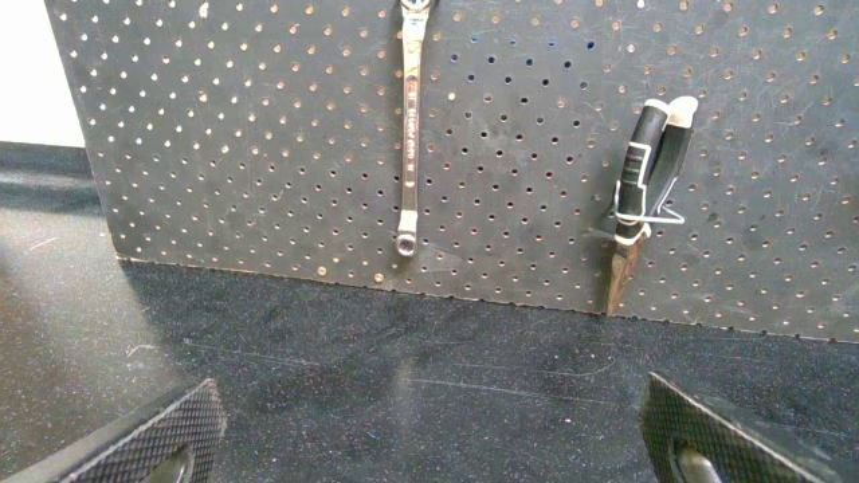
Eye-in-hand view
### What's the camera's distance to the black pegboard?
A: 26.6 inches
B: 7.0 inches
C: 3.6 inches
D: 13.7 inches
D

